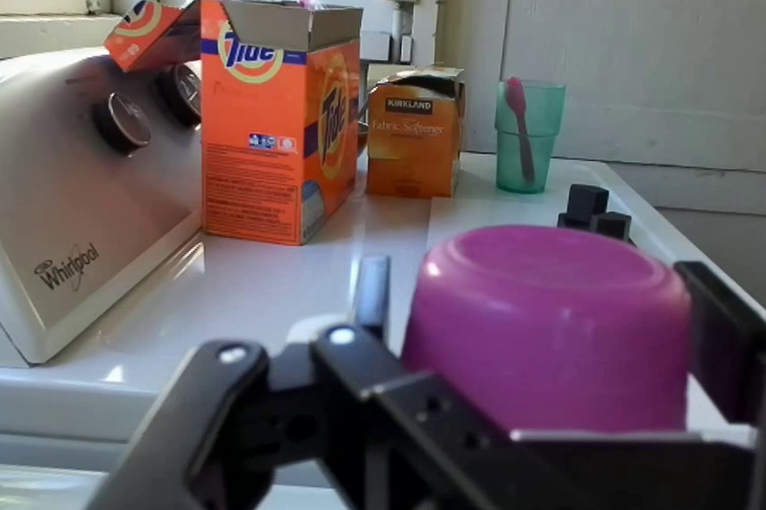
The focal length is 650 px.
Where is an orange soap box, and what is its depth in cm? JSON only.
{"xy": [276, 51], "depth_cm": 56.5}
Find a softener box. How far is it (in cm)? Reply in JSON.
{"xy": [414, 97], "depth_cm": 76.9}
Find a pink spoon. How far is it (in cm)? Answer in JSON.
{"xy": [513, 88], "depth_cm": 82.3}
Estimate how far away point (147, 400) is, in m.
0.380
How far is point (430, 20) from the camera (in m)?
1.152
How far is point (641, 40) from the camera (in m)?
1.202
